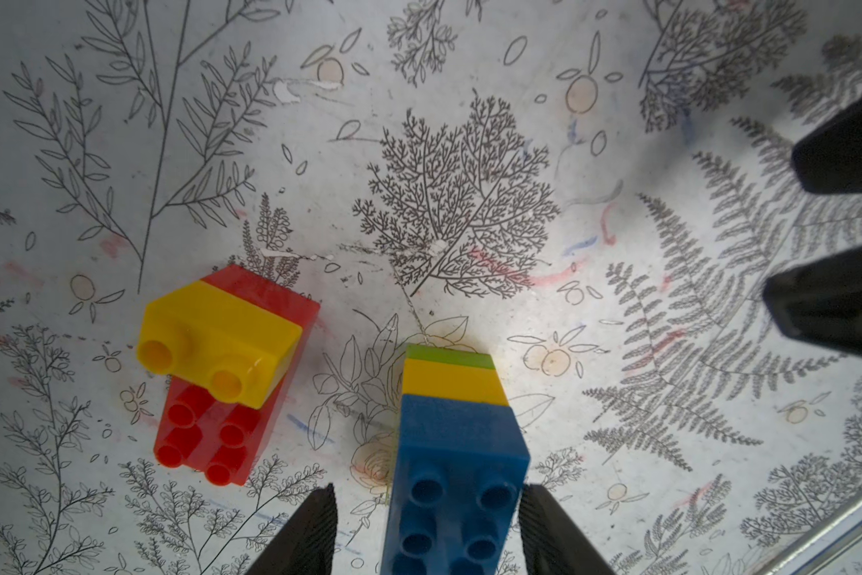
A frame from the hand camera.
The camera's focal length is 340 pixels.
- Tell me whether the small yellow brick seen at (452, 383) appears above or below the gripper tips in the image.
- In the image, the small yellow brick seen at (452, 383) is above the gripper tips.
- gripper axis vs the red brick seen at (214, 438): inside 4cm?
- No.
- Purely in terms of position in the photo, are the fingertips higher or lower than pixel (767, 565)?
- The fingertips are higher in the photo.
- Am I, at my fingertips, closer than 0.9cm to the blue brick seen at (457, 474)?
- No.
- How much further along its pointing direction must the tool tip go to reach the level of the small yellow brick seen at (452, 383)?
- Counting only the direction the gripper points, the small yellow brick seen at (452, 383) is ahead of the jaw tips by 0.021m.
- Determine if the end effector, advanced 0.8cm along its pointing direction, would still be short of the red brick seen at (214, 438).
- Yes.
